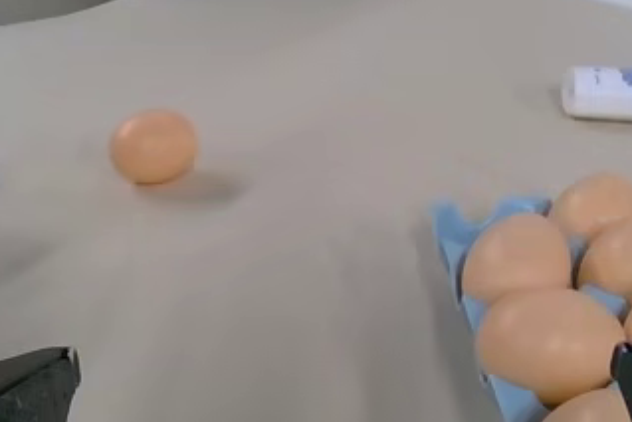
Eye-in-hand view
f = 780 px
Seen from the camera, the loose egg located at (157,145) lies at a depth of 42.8cm.
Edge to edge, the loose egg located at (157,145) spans 4.8cm.
